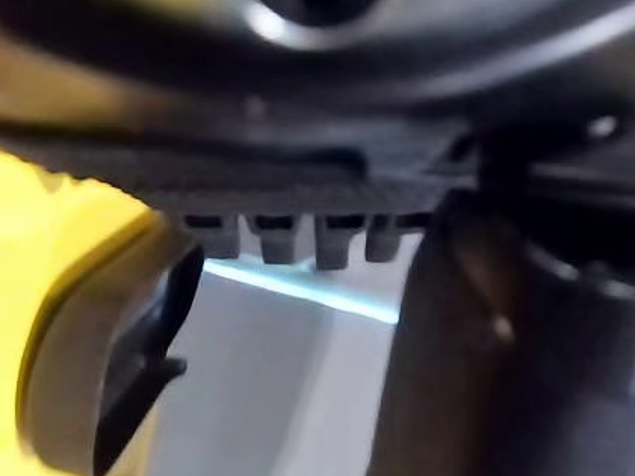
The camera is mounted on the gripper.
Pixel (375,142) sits 0.06 m from the camera.
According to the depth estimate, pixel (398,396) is 0.07 m from the camera.
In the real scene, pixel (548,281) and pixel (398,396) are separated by 0.03 m, point to point.
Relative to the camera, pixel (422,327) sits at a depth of 0.06 m.
